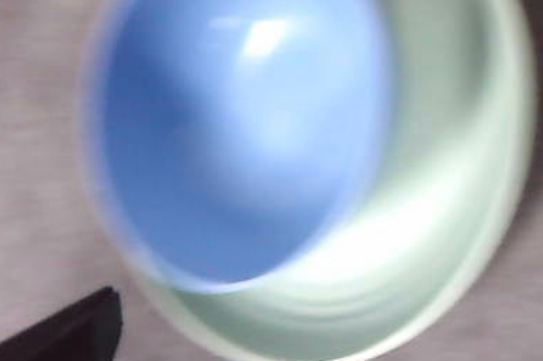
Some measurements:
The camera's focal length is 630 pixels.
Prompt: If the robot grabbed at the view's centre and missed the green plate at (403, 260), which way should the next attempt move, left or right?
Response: right

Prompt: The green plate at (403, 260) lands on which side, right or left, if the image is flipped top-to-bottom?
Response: right

